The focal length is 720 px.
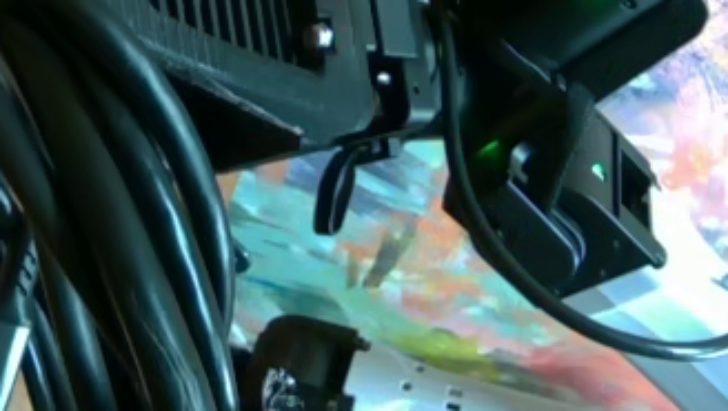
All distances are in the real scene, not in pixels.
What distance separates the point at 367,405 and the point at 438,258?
83.8 centimetres

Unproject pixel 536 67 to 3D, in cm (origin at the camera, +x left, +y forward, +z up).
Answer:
(-5.9, 26.5, 4.9)

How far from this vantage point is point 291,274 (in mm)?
1389

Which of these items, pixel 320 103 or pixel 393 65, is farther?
pixel 393 65

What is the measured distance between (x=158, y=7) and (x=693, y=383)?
1.011 feet

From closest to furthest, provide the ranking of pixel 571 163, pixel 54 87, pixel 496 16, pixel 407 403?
pixel 54 87, pixel 496 16, pixel 571 163, pixel 407 403

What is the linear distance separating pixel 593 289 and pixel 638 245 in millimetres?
32

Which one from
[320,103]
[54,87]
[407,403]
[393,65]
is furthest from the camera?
[407,403]

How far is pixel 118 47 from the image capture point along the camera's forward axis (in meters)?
0.074

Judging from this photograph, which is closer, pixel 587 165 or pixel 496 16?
pixel 496 16

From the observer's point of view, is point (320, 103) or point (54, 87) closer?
point (54, 87)

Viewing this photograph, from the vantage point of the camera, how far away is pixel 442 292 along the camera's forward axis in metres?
1.351

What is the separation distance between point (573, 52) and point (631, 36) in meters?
0.019

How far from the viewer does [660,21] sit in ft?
0.834

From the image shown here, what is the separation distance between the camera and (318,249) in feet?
4.318

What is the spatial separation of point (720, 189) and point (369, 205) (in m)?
0.499

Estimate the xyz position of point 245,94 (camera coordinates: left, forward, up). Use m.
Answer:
(0.029, 0.173, 0.027)

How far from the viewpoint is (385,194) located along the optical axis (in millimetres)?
1168

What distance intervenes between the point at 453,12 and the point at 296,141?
0.102m

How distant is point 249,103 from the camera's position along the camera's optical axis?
0.578 ft

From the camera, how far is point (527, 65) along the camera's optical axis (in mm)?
264

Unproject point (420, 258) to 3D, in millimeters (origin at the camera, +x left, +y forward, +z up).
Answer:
(-92, 1284, -91)

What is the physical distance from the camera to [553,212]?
0.952ft
